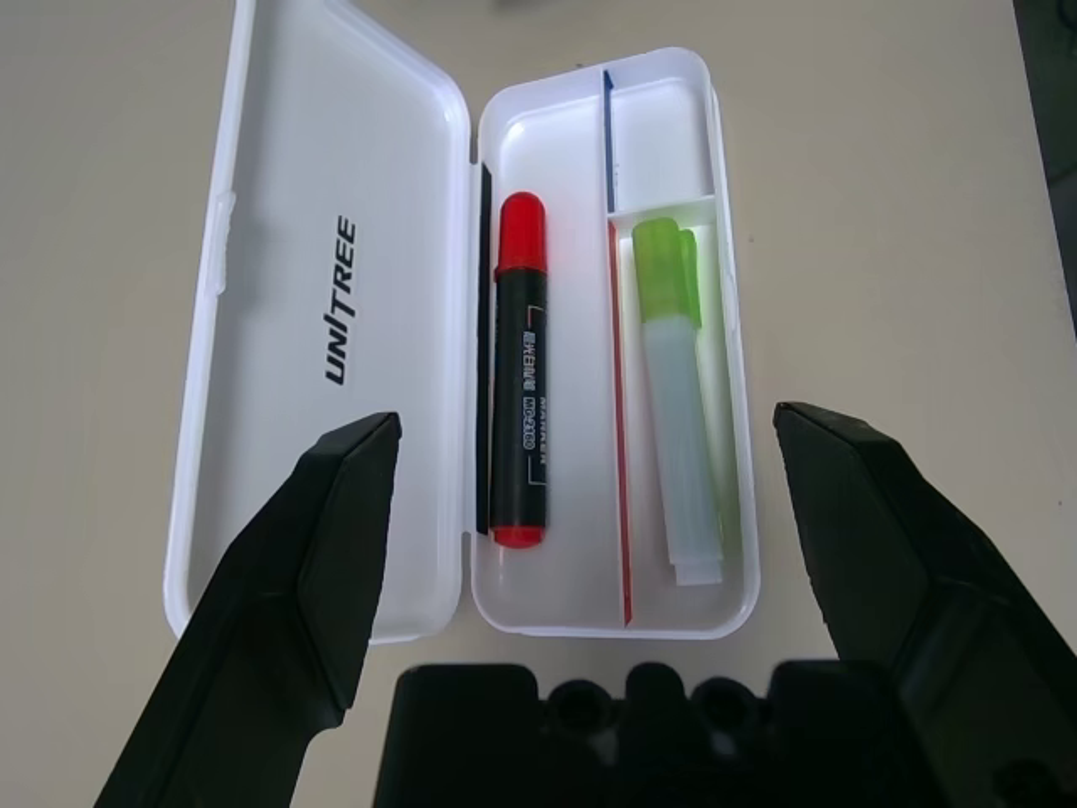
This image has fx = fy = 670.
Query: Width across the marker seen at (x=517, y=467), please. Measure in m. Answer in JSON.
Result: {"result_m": 0.016}
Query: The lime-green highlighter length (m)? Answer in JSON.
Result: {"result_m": 0.109}
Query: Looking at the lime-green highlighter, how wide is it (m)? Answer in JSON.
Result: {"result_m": 0.014}
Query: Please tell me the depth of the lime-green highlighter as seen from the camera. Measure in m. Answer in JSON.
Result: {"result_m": 0.202}
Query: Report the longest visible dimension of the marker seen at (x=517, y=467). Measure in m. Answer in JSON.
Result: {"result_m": 0.122}
